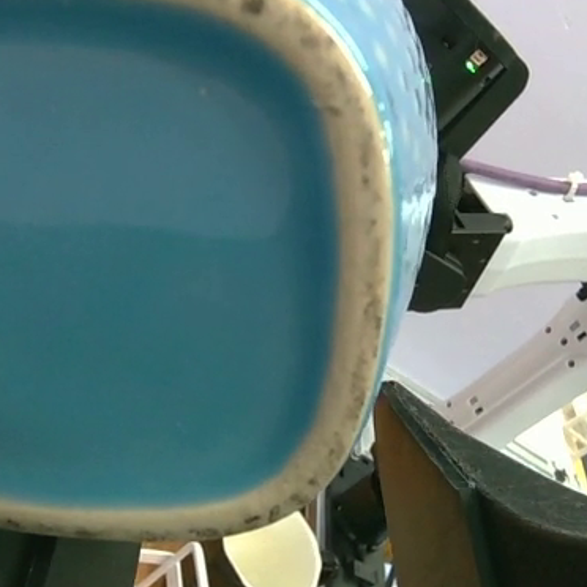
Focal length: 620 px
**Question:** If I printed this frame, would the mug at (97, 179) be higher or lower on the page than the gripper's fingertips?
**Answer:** higher

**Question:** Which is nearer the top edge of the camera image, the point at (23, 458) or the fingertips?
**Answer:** the fingertips

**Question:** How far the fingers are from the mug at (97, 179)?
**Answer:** 4.4 in

